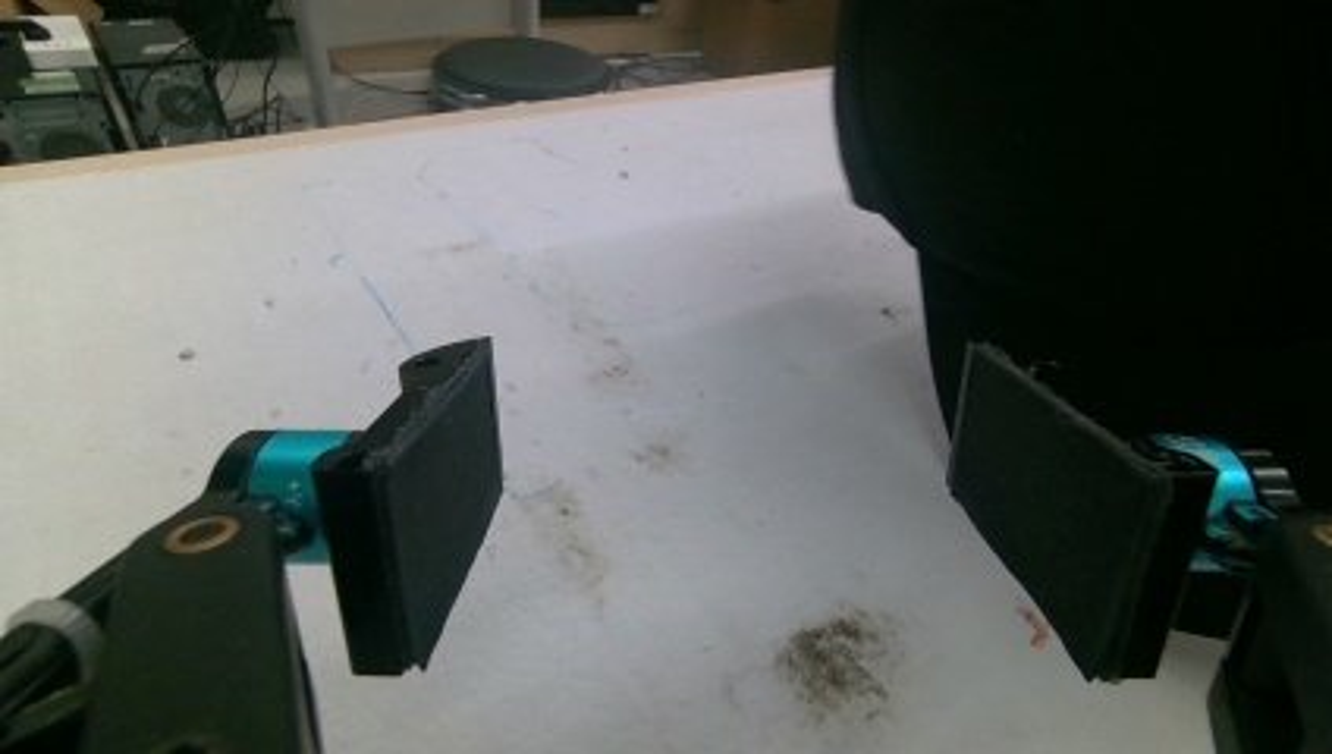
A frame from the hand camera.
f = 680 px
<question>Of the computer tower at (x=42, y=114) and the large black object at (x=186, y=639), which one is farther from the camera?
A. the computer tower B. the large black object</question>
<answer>A</answer>
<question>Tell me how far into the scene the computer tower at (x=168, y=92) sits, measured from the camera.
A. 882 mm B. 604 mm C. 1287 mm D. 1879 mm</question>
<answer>C</answer>
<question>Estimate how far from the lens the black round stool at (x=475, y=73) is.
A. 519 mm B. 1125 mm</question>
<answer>B</answer>
